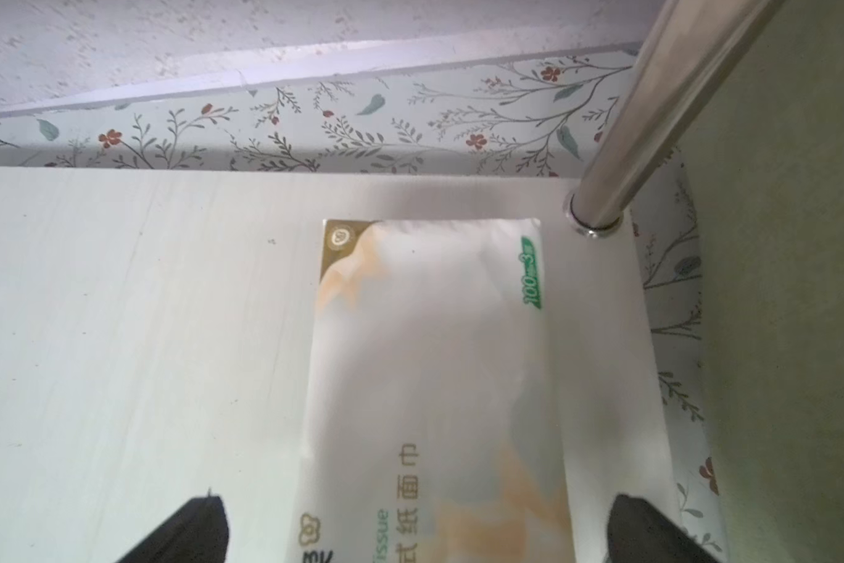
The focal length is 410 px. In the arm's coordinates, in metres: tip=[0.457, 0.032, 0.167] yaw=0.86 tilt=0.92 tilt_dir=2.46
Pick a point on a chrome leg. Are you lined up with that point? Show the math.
Chrome leg: at (656, 73)
Going straight down, the gripper lands at: (422, 520)
Error right in the image ~ 0.086 m
Error up in the image ~ 0.135 m
Image right, in the arm's axes = (cos(yaw), sin(yaw)) = (cos(0.86), sin(0.86)) = (0.652, 0.758)
Image up, in the arm's axes = (-sin(yaw), cos(yaw)) = (-0.758, 0.652)
Move = error right * image right + error up * image up = 0.086 * (0.652, 0.758) + 0.135 * (-0.758, 0.652) = (-0.046, 0.153) m
Target = tip + move = (0.457, 0.032) + (-0.046, 0.153) = (0.411, 0.185) m
Distance to move = sqrt((-0.046)**2 + 0.153**2) = 0.160 m
Lined up (within 0.02 m)? 0.160 >= 0.02, so no
